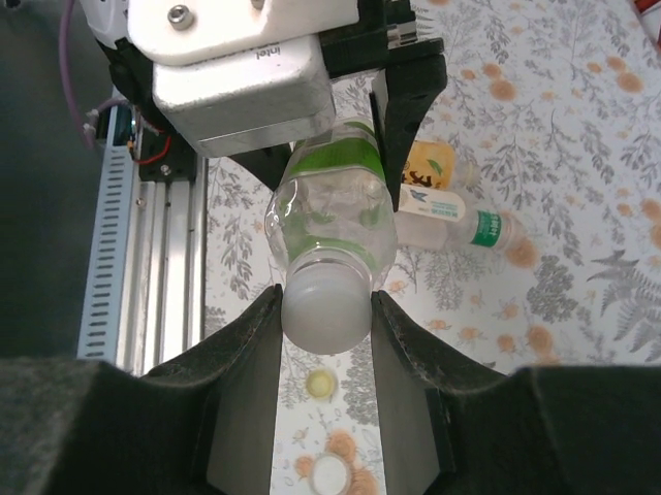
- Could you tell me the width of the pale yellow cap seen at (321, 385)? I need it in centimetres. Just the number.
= 3
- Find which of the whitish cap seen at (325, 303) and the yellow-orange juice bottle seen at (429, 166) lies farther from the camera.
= yellow-orange juice bottle
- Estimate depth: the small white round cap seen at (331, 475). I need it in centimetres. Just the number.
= 39
